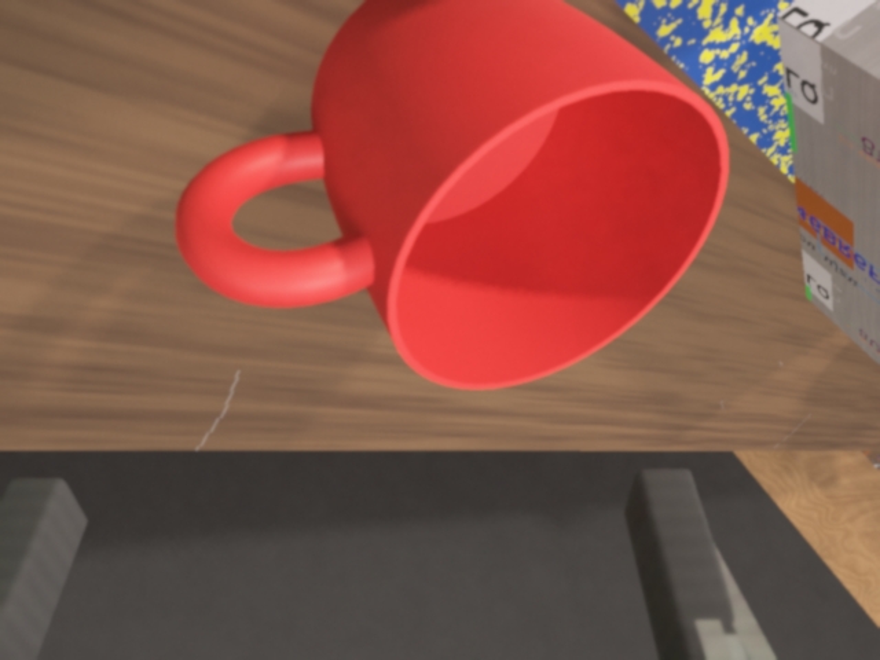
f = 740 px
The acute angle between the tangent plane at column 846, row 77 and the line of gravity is 0°.
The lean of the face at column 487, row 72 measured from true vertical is 1°.
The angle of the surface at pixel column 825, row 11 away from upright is 0°.
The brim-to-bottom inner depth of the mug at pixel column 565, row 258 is 52 millimetres.
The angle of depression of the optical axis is 37°.
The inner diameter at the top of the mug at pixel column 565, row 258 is 69 millimetres.
